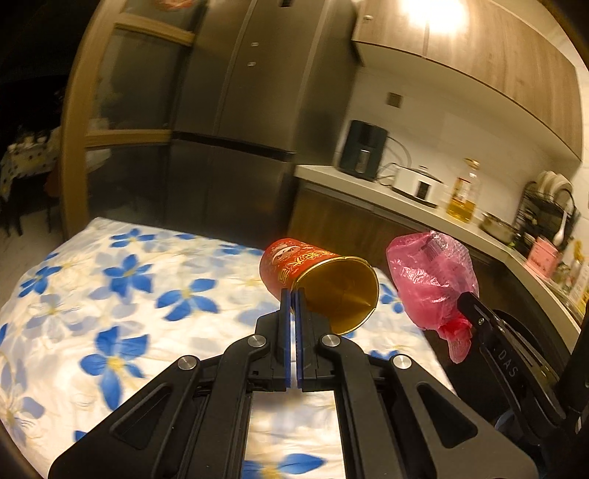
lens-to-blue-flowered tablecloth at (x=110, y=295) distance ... 10 inches
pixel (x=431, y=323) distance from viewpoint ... 7 inches
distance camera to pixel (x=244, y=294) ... 14 inches
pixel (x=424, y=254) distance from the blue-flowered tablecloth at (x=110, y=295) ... 15 inches
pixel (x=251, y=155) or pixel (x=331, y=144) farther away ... pixel (x=331, y=144)
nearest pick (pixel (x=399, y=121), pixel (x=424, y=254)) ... pixel (x=424, y=254)
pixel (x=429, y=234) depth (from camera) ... 7 inches
